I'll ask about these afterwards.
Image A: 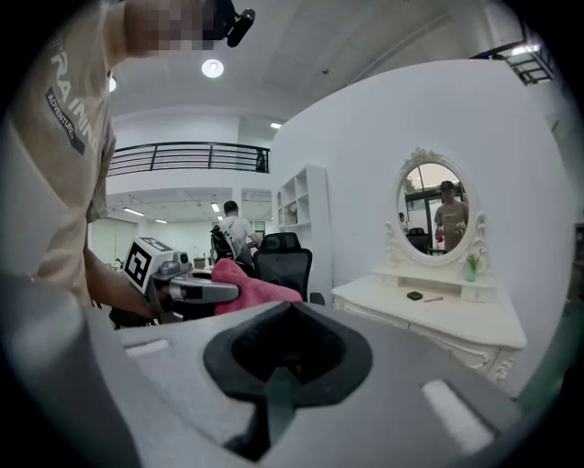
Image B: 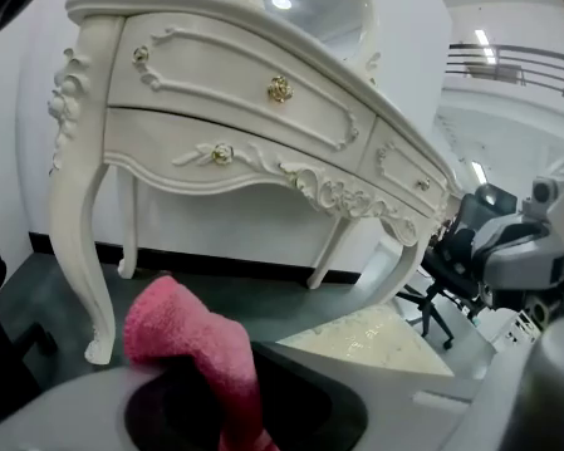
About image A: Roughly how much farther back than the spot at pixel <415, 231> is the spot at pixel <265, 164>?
286.9 centimeters
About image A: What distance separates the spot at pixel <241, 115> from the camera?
338.7 centimeters
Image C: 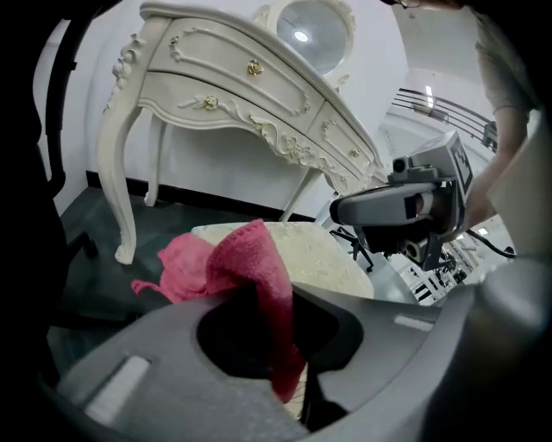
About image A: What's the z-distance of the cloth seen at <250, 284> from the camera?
20.3 centimeters
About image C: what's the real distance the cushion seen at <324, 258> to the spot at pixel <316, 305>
19.1 centimeters
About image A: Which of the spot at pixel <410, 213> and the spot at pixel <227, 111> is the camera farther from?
The spot at pixel <227, 111>
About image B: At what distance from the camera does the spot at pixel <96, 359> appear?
26.2 centimeters
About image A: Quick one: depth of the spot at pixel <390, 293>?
67.0 centimeters
